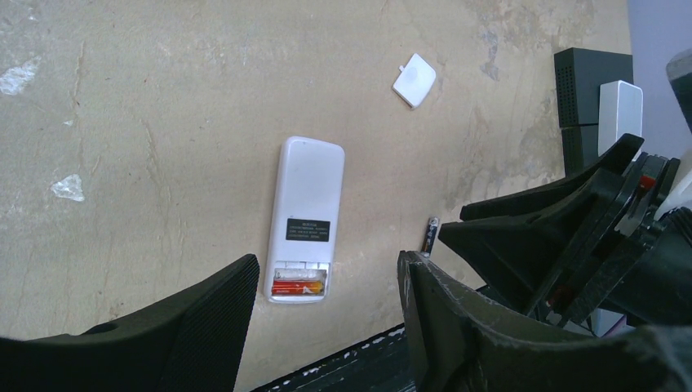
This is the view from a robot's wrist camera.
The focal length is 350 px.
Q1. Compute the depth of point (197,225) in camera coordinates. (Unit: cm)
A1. Looks like 25.9 cm.

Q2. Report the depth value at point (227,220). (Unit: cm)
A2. 26.9 cm, roughly.

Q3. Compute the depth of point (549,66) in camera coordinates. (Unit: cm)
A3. I'd estimate 46.7 cm.

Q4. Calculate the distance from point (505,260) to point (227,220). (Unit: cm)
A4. My estimate is 20.0 cm.

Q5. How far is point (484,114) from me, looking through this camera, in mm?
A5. About 407 mm.

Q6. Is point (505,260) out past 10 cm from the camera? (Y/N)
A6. Y

